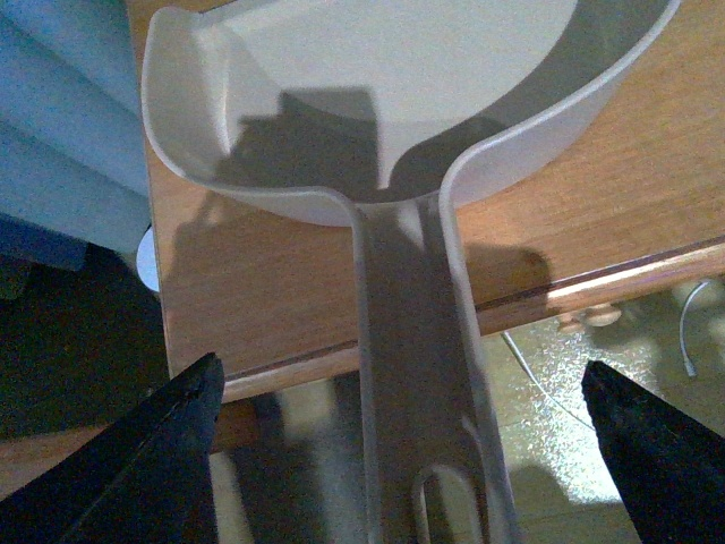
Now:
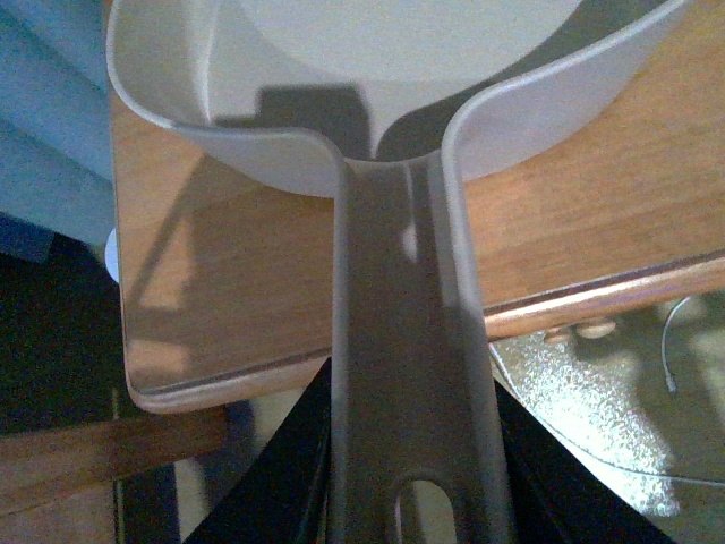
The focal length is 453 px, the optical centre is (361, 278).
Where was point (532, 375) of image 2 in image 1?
[551, 364]
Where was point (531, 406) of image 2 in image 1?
[550, 394]
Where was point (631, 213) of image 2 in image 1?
[612, 213]
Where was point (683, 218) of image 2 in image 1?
[659, 216]
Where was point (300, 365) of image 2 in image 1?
[322, 359]
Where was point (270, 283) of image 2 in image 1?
[292, 288]
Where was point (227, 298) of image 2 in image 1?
[255, 302]
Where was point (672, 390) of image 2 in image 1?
[691, 375]
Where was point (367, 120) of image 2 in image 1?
[373, 138]
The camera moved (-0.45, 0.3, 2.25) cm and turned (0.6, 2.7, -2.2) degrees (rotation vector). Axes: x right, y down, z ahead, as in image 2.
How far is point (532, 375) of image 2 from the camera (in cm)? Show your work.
In image 1: (551, 364)
Lens distortion: small
Without the rotation = (551, 364) rotated by (-0.6, -2.7, 2.2) degrees = (523, 374)
Parallax in x = 523 - 532 = -9 px, too small to triangulate
Estimated depth ≈ 64.2 cm
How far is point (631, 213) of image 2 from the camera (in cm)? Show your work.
In image 1: (612, 213)
Lens distortion: small
Without the rotation = (612, 213) rotated by (-0.6, -2.7, 2.2) degrees = (587, 228)
Parallax in x = 587 - 631 = -44 px
Pixels from centre = 587 - 361 = 226 px
Depth = (focal length * move right - pixels from centre * move ahead) / parallax = (453 * (-0.45) - 226 * 2.25) / (-44) = (-203.85 - 508.5) / (-44) = -712.35 / (-44) = 16.2 cm
